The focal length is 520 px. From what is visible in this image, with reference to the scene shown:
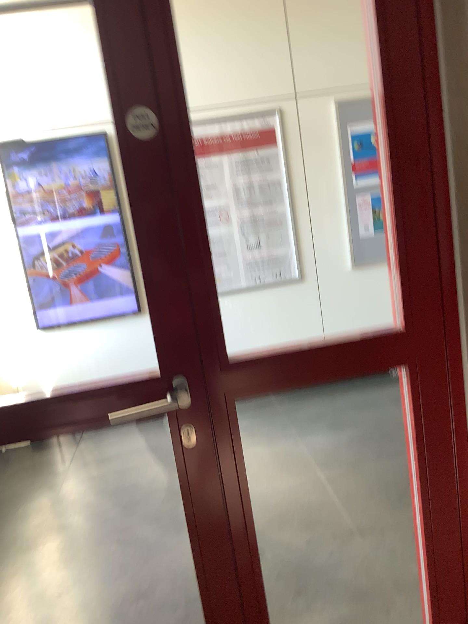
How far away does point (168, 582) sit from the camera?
2.11m

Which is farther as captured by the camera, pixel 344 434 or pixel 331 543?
pixel 344 434

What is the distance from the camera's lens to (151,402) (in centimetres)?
111

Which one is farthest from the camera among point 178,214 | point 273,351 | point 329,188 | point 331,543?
point 329,188

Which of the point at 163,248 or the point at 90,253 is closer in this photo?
the point at 163,248

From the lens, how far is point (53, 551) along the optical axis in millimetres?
2451

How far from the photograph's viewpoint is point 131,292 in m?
3.67

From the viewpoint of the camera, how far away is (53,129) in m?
3.49

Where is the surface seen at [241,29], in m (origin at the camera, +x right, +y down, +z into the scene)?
(0.04, -1.92, 3.56)

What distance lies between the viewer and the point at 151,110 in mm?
1028

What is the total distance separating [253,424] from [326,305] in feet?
3.50

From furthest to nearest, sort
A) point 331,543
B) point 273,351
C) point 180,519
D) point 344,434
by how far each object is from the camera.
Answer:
point 344,434, point 180,519, point 331,543, point 273,351

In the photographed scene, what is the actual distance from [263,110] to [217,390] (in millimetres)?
2982

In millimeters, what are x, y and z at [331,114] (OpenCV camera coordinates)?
(694, -1405, 3730)

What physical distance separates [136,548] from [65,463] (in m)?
1.19

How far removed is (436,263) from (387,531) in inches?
60.0

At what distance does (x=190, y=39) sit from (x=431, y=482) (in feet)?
10.8

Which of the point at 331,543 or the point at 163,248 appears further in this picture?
the point at 331,543

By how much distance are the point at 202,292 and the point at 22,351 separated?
2982 millimetres

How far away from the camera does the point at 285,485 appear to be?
2707mm

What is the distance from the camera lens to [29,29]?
337 centimetres

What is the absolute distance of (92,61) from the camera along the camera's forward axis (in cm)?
348

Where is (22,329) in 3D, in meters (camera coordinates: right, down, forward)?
(-1.50, 0.13, 3.65)
